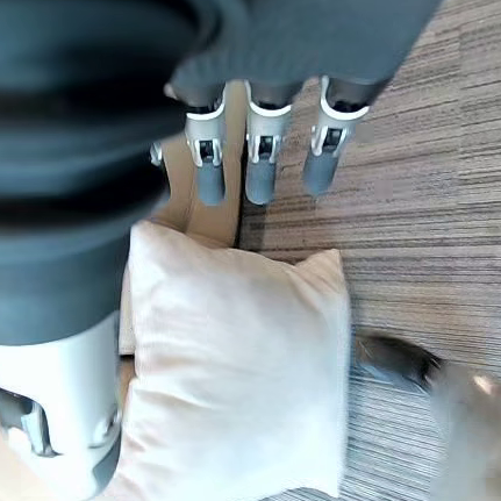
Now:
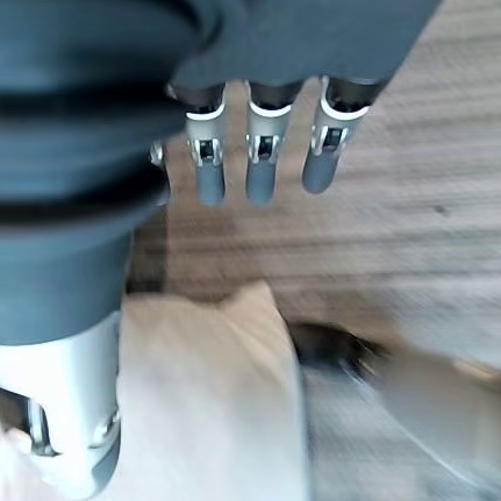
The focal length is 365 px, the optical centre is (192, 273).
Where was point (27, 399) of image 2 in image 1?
on the gripper
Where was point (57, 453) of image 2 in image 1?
on the gripper
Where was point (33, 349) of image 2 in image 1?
on the gripper
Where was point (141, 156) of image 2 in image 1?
on the gripper
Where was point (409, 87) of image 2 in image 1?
[488, 69]
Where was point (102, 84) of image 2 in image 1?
on the gripper
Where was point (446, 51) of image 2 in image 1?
out of view
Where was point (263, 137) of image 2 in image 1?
on the gripper
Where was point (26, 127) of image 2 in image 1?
on the gripper
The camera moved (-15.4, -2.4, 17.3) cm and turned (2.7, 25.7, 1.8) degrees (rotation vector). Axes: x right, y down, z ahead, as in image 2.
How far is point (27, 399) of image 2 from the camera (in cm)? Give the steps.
In image 1: it moves with the camera, so can't triangulate
Estimated depth ~ 7.0 cm
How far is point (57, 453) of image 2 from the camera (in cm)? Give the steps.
In image 1: it moves with the camera, so can't triangulate
Estimated depth ~ 8.6 cm
